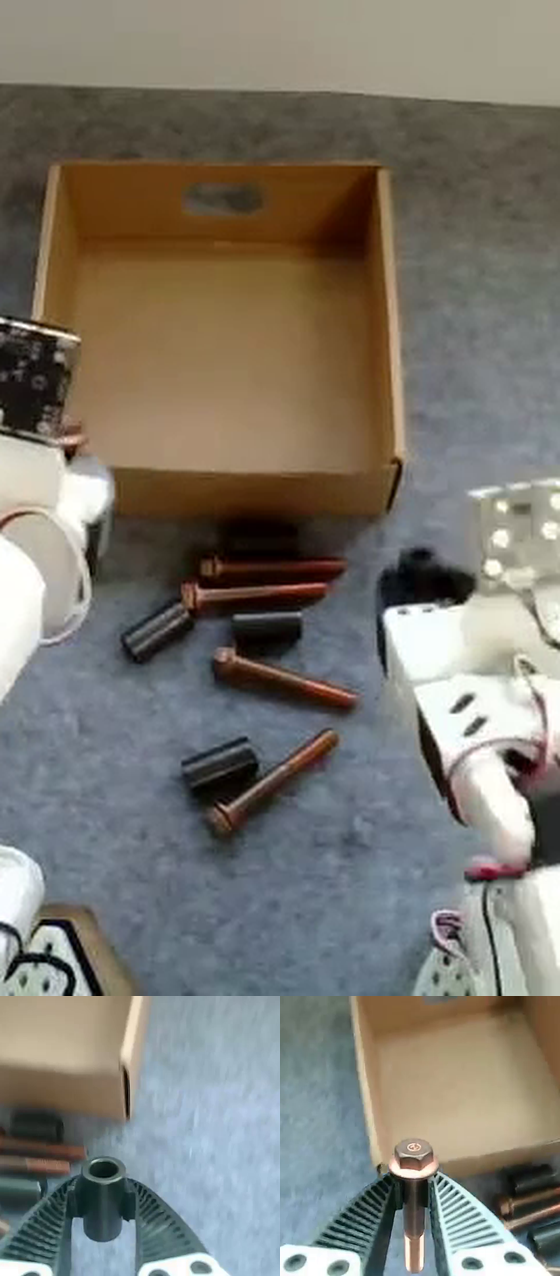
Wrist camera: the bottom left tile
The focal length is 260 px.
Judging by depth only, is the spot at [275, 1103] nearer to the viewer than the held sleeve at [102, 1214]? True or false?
False
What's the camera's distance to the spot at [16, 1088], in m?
0.190 metres
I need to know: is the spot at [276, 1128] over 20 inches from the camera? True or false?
False
